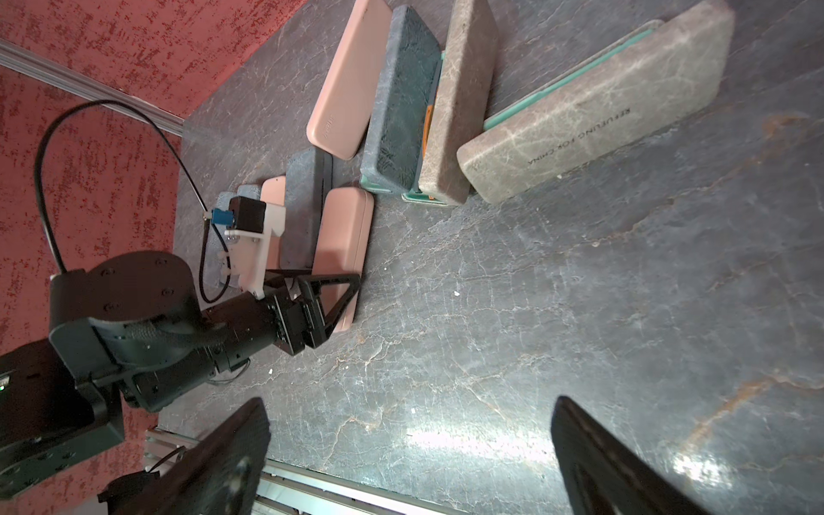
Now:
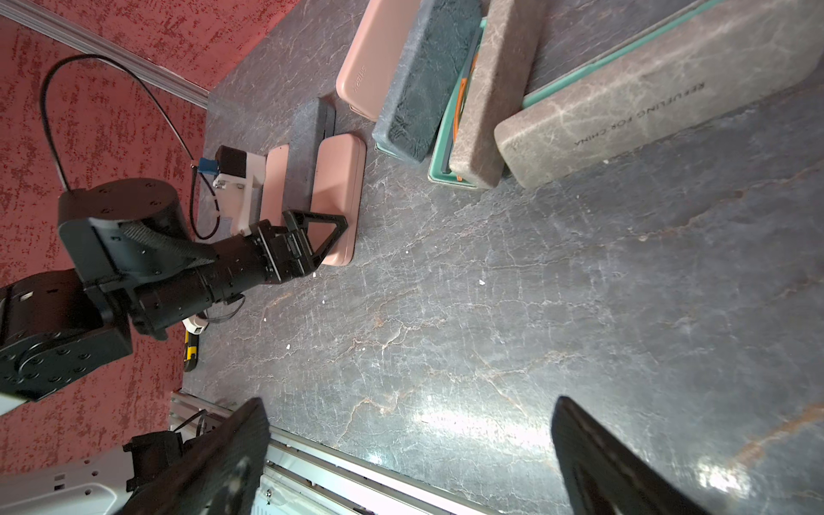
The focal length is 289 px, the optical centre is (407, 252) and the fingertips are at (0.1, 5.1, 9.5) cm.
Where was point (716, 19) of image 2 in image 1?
[631, 57]
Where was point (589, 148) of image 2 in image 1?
[542, 166]
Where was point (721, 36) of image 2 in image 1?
[636, 71]
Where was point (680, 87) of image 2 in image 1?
[610, 112]
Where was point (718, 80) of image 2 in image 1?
[640, 105]
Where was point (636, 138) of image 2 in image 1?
[581, 156]
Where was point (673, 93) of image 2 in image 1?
[606, 117]
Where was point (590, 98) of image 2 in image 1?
[536, 124]
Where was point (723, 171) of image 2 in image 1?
[657, 181]
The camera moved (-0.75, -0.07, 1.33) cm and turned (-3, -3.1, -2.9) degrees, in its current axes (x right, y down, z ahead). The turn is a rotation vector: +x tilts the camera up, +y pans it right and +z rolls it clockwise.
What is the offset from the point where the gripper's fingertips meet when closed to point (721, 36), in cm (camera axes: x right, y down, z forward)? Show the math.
Same point in image 1: (636, 71)
Lens distortion: small
Without the rotation = (636, 71) rotated by (3, 3.1, 2.9) degrees = (682, 53)
Parallax in x = 682 - 721 = -39 px
Pixels from centre = 682 - 407 = 275 px
Depth = (focal length · move right - pixels from centre · move ahead) / parallax = (289 · (-0.75) - 275 · 1.33) / (-39) = (-216.75 - 365.75) / (-39) = -582.5 / (-39) = 14.9 cm
Right of the camera ≈ 16.3 cm
Down from the camera ≈ -10.4 cm
From the fingertips = (right, down, depth) - fingertips = (16.3, -10.4, 14.9) - (0.1, 5.1, 9.5) = (16.2, -15.5, 5.4) cm
Would the fingertips close on that exact spot? no
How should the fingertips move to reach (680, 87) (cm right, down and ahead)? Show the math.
Same point in image 1: (610, 112)
Lens distortion: small
Without the rotation = (610, 112) rotated by (3, 3.1, 2.9) degrees = (648, 98)
Parallax in x = 648 - 680 = -32 px
Pixels from centre = 648 - 407 = 241 px
Depth = (focal length · move right - pixels from centre · move ahead) / parallax = (289 · (-0.75) - 241 · 1.33) / (-32) = (-216.75 - 320.53) / (-32) = -537.28 / (-32) = 16.8 cm
Right of the camera ≈ 16.0 cm
Down from the camera ≈ -9.0 cm
From the fingertips = (right, down, depth) - fingertips = (16.0, -9.0, 16.8) - (0.1, 5.1, 9.5) = (15.9, -14.1, 7.3) cm
Would the fingertips close on that exact spot? no
